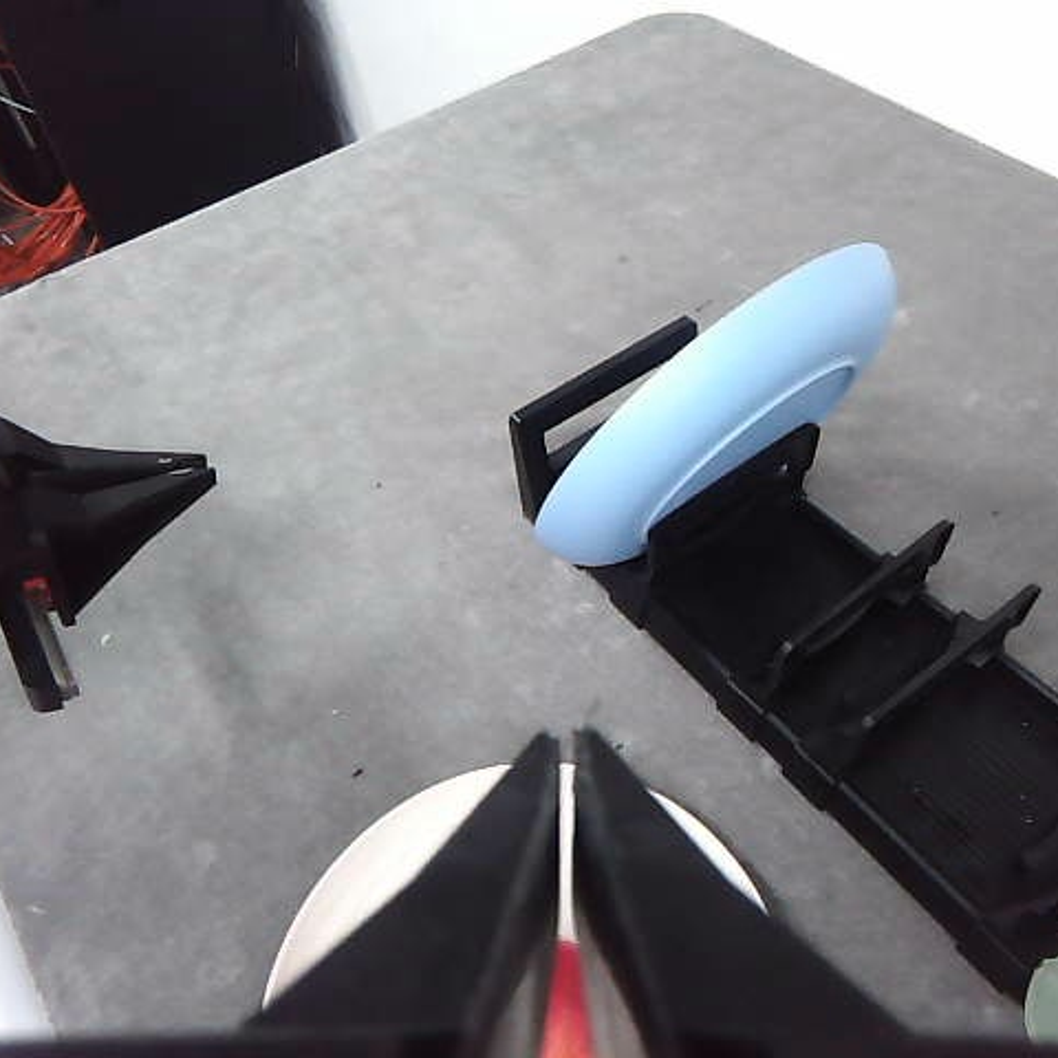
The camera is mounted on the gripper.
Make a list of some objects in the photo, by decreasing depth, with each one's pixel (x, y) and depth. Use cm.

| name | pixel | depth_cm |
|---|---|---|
| white plate | [382, 860] | 41.8 |
| light blue plate | [787, 355] | 36.7 |

